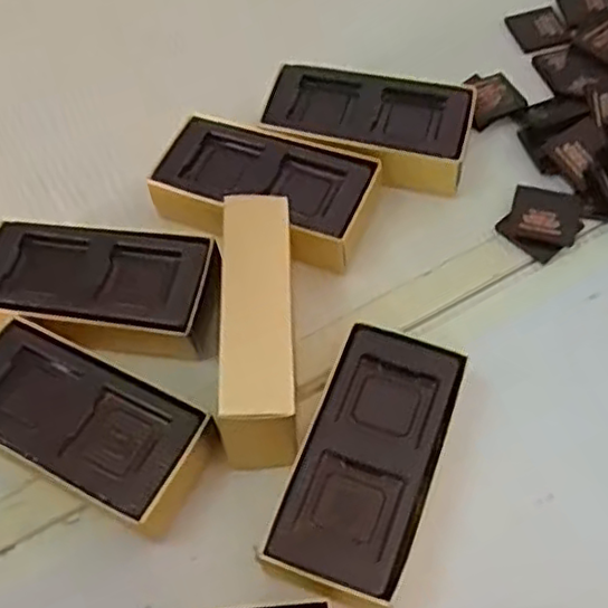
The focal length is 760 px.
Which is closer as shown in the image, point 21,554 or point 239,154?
point 21,554

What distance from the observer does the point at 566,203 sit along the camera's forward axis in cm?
40.5

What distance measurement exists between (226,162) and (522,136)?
0.173m

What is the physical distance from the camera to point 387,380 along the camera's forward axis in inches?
13.25

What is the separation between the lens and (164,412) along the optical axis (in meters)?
0.334

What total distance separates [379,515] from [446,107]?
23.2 cm

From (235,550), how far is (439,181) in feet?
0.716

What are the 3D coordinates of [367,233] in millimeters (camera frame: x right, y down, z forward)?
(34, -38, 411)

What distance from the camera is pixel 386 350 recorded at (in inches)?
13.43

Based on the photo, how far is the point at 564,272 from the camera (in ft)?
1.281

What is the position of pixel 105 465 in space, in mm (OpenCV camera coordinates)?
(-84, 68, 321)

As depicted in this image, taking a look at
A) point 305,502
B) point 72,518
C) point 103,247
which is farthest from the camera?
point 103,247

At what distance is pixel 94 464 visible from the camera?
0.322m

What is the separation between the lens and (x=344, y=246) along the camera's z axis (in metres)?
0.402

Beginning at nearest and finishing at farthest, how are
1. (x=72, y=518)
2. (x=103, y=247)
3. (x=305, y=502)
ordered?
(x=305, y=502), (x=72, y=518), (x=103, y=247)

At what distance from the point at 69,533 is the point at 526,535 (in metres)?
0.200

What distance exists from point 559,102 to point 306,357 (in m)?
0.219

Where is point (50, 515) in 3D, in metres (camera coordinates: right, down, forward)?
(-0.113, 0.095, 0.342)

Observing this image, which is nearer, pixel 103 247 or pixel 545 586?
pixel 545 586

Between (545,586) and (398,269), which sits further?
(398,269)

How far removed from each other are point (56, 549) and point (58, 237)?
0.152 m

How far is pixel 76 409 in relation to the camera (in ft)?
1.102

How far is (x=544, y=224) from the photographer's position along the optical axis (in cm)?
39.7
